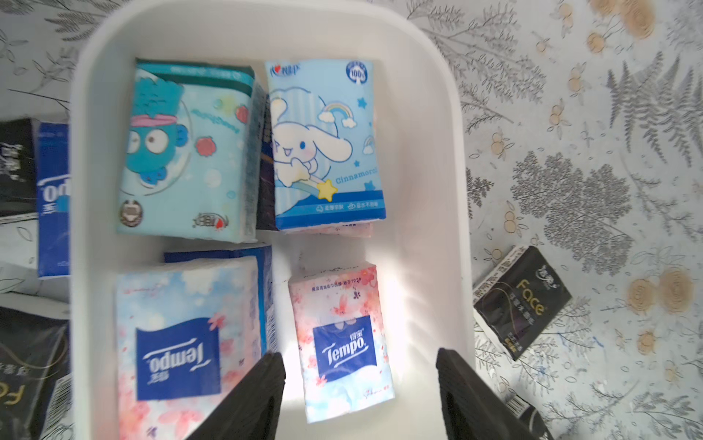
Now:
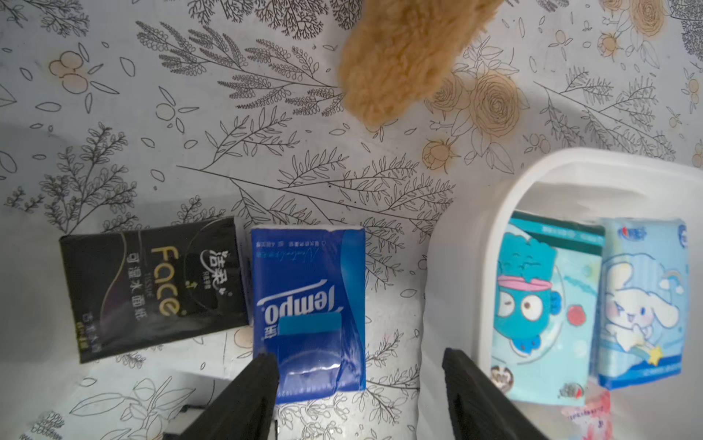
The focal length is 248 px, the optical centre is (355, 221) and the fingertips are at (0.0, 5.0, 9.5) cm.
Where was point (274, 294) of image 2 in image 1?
[53, 176]
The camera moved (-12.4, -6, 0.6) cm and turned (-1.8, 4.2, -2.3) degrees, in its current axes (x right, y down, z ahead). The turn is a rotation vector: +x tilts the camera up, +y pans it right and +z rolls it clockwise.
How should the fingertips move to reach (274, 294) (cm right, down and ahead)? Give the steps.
Same point in image 1: (53, 176)
Lens distortion: small
Without the rotation = (53, 176) rotated by (1.8, -4.2, 2.3) degrees = (3, 149)
Disparity in x = 3 - 274 = -271 px
Pixels from centre = 3 - 355 = -352 px
Depth = (focal length * move right - pixels from centre * move ahead) / disparity = (248 * (-12.4) - (-352) * 0.6) / (-271) = (-3075.2 - (-211.2)) / (-271) = -2864 / (-271) = 10.6 cm
Right of the camera ~ -3.5 cm
Down from the camera ~ 2.9 cm
From the fingertips = (right, down, depth) - fingertips = (-3.5, 2.9, 10.6) - (0.0, 5.0, 9.5) = (-3.5, -2.1, 1.1) cm
If I closed now, would that point be between the fingertips? no
